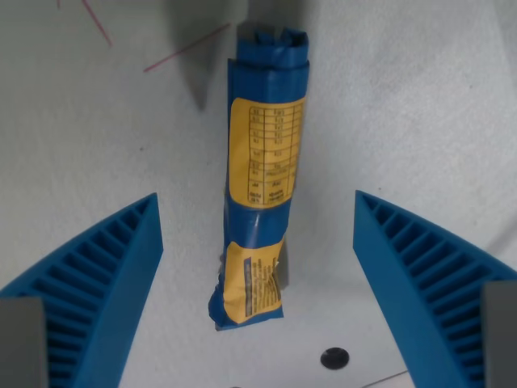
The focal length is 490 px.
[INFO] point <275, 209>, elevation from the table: 3.4 cm
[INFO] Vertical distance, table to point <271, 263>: 3.1 cm
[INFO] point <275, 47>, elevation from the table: 3.2 cm
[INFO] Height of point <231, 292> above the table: 3.0 cm
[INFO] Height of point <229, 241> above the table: 2.6 cm
